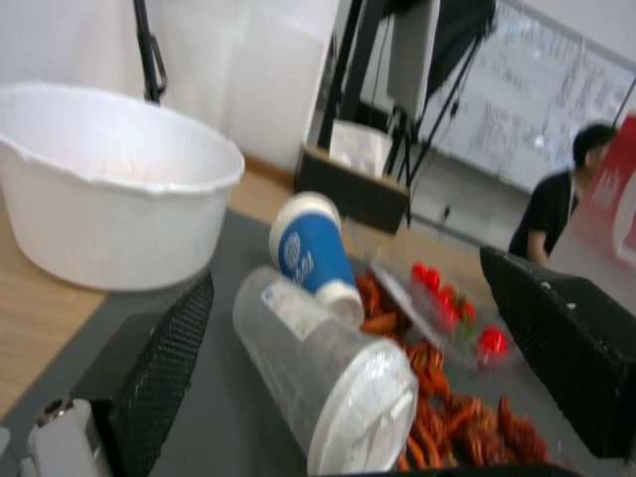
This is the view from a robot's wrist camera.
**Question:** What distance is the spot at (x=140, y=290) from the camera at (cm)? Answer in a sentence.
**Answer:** From the viewpoint of this photo, the spot at (x=140, y=290) is 30.4 centimetres away.

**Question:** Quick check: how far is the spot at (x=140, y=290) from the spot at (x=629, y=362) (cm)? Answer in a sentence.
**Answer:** Going straight from the spot at (x=140, y=290) to the spot at (x=629, y=362) covers 33.4 centimetres.

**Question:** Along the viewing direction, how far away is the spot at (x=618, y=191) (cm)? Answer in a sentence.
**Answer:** The spot at (x=618, y=191) appears at a camera distance of 45.3 centimetres.

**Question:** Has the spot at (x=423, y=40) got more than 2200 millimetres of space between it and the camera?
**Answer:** Nope

